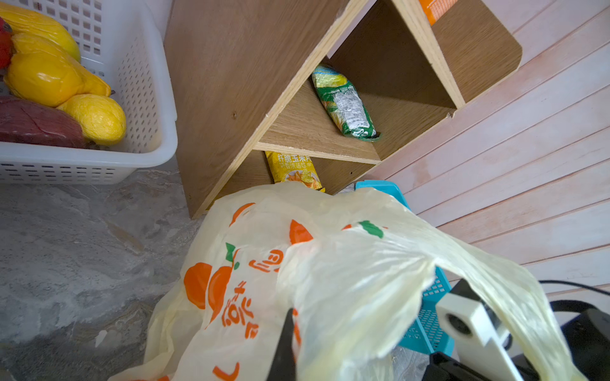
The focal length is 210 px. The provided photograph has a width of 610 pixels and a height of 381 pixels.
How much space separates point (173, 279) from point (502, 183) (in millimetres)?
715

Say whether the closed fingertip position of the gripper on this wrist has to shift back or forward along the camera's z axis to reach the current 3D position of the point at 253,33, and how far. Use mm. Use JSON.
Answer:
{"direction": "forward", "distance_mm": 93}

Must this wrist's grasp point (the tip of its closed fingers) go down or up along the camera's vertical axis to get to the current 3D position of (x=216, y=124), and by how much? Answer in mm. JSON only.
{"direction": "up", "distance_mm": 127}

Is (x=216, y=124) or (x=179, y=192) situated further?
(x=179, y=192)

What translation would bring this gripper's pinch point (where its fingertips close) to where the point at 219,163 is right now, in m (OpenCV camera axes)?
(-0.088, -0.086, 0.146)

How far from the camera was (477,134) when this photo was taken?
549 millimetres

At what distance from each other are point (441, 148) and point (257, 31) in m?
0.607

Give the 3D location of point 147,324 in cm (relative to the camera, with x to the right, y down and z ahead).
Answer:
(-16.4, 13.0, 23.1)

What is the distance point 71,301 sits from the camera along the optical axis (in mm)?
204

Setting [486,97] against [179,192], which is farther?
[486,97]

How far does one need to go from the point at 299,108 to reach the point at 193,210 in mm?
202

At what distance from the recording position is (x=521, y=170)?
1.635 ft

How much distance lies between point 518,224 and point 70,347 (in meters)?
0.797

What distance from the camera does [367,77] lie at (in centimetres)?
43.8

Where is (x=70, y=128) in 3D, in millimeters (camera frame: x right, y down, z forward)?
(-225, -63, 210)

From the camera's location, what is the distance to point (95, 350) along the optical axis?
0.200m

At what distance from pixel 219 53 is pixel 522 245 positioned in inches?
28.22

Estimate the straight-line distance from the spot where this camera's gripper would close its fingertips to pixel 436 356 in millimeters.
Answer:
240

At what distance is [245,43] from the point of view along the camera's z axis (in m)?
0.196

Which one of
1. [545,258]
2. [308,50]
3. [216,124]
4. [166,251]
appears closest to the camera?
[308,50]

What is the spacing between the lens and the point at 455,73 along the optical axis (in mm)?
341

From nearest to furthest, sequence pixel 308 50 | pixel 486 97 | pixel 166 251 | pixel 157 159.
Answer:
pixel 308 50, pixel 157 159, pixel 166 251, pixel 486 97

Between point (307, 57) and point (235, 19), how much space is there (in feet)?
0.367

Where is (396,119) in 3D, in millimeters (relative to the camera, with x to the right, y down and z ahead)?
(186, -136, 403)

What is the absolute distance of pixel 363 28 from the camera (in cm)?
43.7

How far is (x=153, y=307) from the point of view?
0.788 ft

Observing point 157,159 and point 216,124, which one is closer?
point 157,159
